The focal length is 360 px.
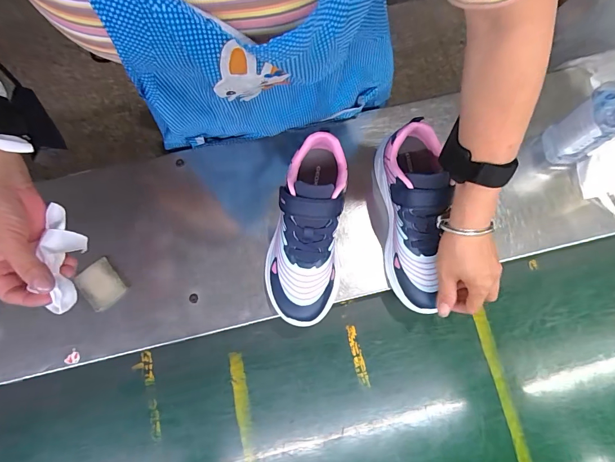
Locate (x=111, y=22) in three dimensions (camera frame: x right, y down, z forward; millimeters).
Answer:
(-133, -141, 246)

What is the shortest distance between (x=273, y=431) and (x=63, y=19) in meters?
0.49

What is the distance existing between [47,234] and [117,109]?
1087 millimetres

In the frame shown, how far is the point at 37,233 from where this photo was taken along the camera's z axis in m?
0.34

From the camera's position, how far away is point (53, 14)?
259 millimetres

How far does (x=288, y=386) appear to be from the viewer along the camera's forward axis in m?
0.49

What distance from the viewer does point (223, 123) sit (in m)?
0.47

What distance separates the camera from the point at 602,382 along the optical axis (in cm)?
49.1

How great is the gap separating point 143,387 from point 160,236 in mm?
259

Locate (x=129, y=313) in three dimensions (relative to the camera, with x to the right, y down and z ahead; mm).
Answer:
(-237, 110, 485)

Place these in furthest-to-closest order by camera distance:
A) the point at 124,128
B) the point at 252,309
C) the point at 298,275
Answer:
the point at 124,128 → the point at 252,309 → the point at 298,275

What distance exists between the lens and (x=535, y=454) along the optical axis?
1.537ft

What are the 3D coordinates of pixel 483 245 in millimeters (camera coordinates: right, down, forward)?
(186, 15, 385)

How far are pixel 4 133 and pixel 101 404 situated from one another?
0.34 m

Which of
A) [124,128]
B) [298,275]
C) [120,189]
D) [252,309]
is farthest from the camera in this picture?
[124,128]

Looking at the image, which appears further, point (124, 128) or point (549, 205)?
point (124, 128)

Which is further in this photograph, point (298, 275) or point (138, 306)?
point (138, 306)

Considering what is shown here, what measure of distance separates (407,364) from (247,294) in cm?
23.9

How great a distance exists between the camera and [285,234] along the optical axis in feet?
1.45

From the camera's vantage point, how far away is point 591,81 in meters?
0.57

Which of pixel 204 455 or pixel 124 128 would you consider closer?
pixel 204 455

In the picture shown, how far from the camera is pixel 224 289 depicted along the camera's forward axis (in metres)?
0.49

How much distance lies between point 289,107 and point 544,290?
1.432ft
